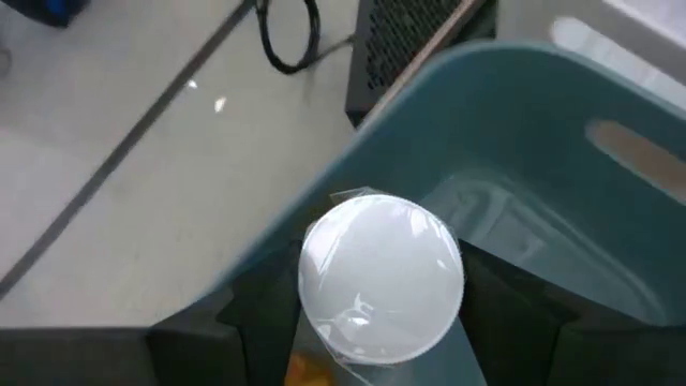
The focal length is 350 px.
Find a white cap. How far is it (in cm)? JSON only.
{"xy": [379, 275], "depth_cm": 9.3}
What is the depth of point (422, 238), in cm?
9.4
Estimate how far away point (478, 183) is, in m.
0.16
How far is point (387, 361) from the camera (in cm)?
8.6
